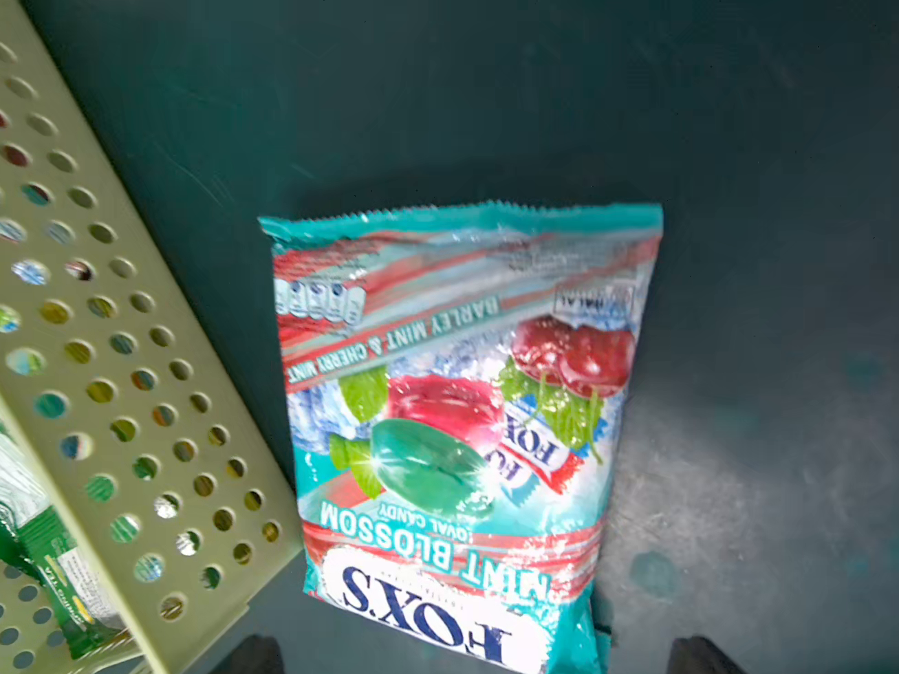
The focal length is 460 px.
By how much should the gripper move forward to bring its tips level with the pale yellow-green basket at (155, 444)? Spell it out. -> eight centimetres
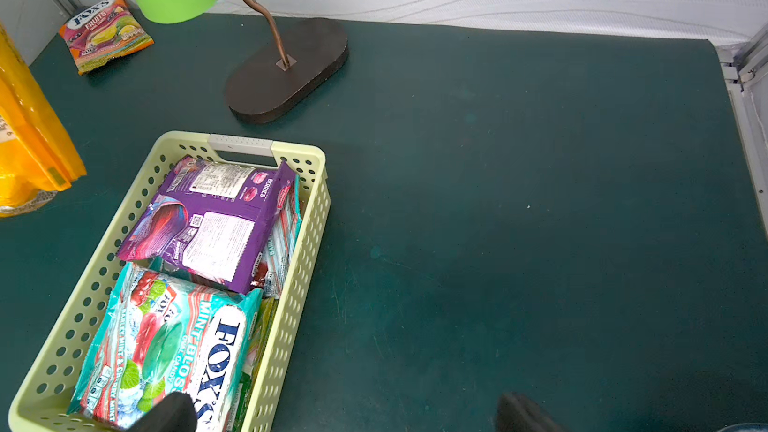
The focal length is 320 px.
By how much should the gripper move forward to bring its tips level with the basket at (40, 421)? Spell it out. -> ten centimetres
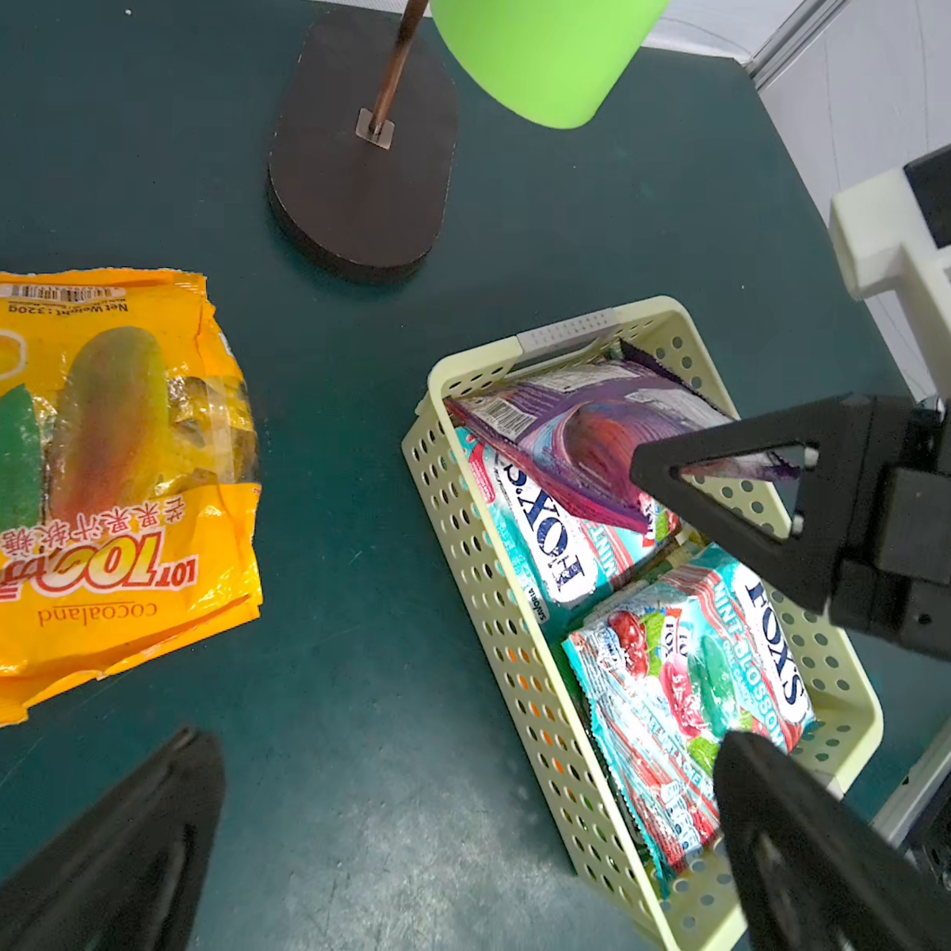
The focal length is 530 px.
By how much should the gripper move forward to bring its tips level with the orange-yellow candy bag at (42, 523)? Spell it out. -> twelve centimetres
